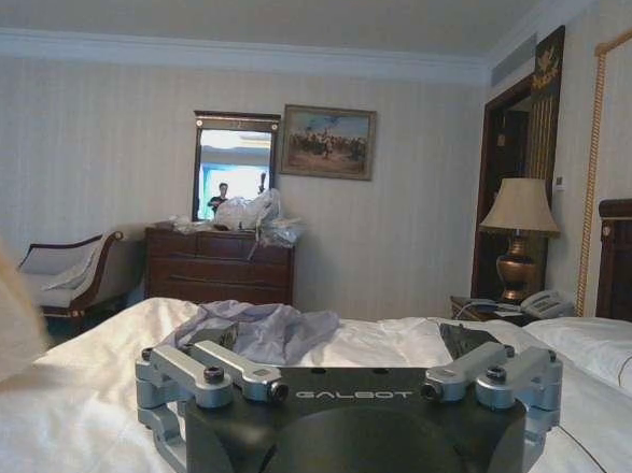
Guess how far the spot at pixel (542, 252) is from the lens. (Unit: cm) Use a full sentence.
Seen from the camera, the spot at pixel (542, 252) lies at a depth of 251.3 centimetres.
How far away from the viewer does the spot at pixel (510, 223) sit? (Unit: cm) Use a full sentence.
The spot at pixel (510, 223) has a depth from the camera of 231.2 centimetres.
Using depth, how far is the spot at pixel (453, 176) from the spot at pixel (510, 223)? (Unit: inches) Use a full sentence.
The spot at pixel (510, 223) lies at a distance from the spot at pixel (453, 176) of about 56.8 inches.
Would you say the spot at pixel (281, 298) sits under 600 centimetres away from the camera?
Yes.
